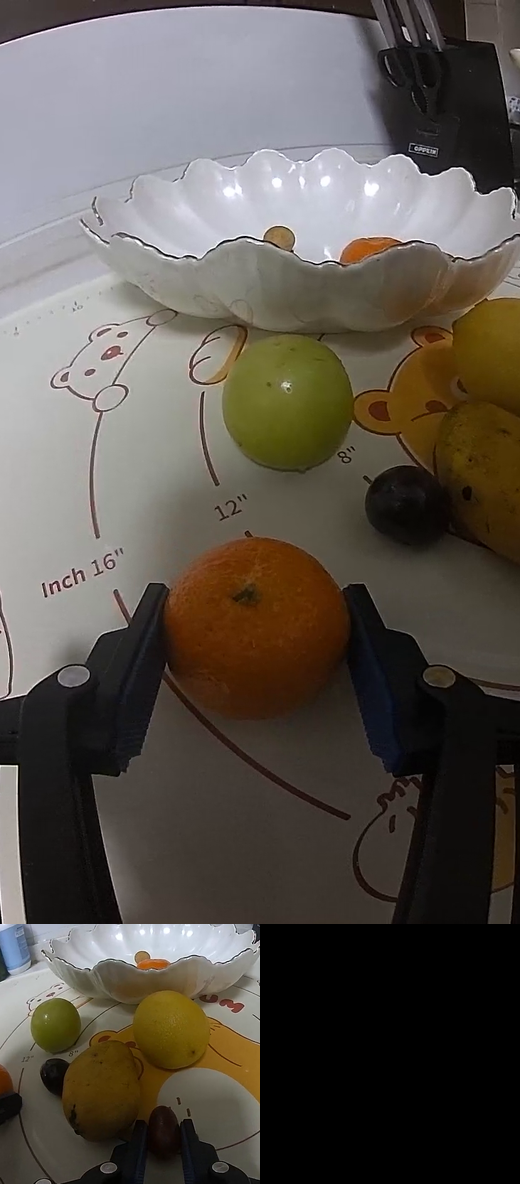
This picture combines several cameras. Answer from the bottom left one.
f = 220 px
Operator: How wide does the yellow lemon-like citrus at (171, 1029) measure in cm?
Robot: Roughly 5 centimeters.
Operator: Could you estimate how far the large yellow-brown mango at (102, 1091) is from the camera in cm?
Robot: Roughly 11 centimeters.
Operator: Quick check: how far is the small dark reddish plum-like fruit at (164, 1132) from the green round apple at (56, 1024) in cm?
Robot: Roughly 12 centimeters.
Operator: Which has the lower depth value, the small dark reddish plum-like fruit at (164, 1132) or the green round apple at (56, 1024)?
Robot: The small dark reddish plum-like fruit.
